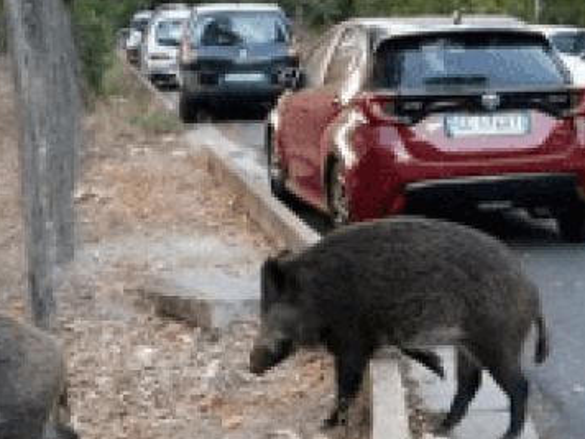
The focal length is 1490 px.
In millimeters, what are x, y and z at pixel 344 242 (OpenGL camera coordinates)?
(224, -100, -6435)

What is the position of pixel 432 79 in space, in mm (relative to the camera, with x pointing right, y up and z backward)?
(1018, 1011, -10800)

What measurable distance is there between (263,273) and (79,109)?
10.6m

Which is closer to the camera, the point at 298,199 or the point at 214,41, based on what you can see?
the point at 298,199

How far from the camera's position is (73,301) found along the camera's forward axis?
924cm

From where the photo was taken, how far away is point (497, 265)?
630 centimetres

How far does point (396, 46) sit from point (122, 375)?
14.1 ft

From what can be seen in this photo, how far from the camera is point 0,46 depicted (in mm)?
12697

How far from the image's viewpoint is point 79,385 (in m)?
7.27

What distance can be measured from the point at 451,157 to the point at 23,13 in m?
3.56

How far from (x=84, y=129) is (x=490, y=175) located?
31.1 feet

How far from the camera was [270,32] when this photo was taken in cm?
2530

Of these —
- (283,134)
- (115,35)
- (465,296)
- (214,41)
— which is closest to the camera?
(465,296)

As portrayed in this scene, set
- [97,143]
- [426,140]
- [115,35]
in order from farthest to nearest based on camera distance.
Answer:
[115,35] > [97,143] > [426,140]

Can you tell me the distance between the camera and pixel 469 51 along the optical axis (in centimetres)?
1091

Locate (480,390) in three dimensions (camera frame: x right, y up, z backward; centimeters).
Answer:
(91, -83, -715)

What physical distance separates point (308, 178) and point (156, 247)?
1.62 m

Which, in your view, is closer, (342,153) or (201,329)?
(201,329)

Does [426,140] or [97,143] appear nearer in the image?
[426,140]

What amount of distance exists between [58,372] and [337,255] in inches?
63.1

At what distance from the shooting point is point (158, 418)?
6.78m

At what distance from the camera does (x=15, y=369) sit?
16.5 ft

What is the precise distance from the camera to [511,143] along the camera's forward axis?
1079 cm
